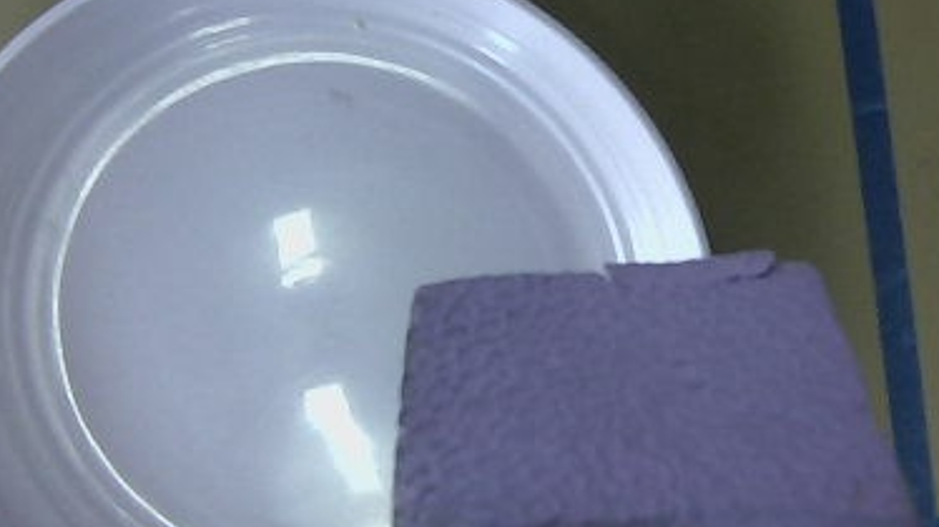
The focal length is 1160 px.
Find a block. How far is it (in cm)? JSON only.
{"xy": [641, 523], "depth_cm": 12.2}
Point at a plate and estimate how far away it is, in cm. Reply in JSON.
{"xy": [187, 314], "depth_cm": 29.7}
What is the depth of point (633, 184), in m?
0.286
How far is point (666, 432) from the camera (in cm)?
13.4
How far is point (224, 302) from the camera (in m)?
0.297
